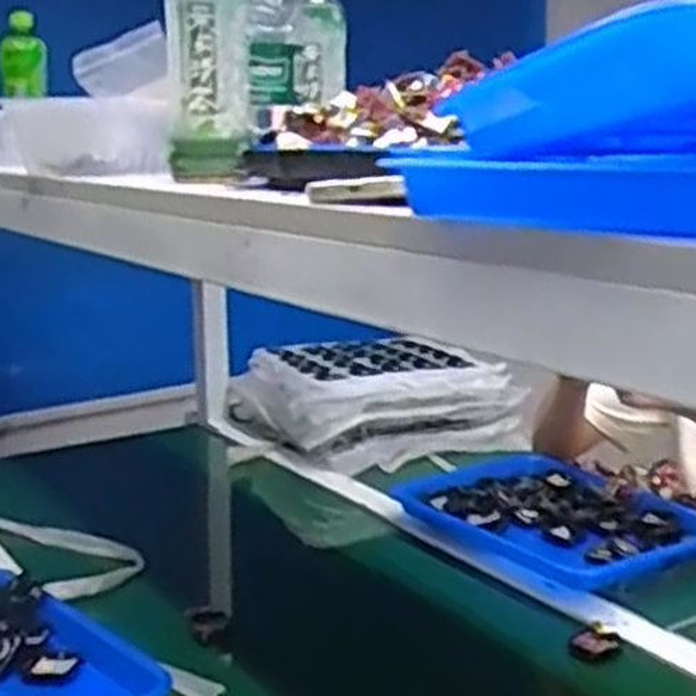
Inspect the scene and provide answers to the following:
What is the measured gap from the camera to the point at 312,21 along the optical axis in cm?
99.6

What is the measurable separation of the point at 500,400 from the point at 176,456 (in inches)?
20.36

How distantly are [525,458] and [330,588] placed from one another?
478 millimetres

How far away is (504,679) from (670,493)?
68.8cm

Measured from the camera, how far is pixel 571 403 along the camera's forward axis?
4.112 ft

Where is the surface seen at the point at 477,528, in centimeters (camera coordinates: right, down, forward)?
(13.7, 18.9, 110.0)

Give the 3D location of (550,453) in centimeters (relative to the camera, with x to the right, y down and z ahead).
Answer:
(25.3, 13.2, 129.8)

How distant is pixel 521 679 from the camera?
68.22 inches

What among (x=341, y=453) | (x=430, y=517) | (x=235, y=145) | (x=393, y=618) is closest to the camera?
(x=235, y=145)

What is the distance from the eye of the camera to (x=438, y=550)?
1129mm

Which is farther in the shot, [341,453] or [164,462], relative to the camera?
[164,462]

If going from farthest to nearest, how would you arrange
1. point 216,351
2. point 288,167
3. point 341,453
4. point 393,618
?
1. point 393,618
2. point 216,351
3. point 341,453
4. point 288,167

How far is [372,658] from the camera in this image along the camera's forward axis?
170.5cm

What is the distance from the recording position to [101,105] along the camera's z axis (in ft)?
3.10

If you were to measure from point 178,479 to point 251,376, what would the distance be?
0.23 meters

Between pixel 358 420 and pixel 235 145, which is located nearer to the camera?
pixel 235 145

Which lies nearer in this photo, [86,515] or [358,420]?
[358,420]

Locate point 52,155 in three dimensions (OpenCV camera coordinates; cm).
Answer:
(-27.9, -18.2, 98.6)

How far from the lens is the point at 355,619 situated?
1.67 meters

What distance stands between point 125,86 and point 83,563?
47.1cm

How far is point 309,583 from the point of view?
63.90 inches

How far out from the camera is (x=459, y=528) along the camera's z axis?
3.652 feet

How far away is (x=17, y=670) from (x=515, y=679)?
1.04m
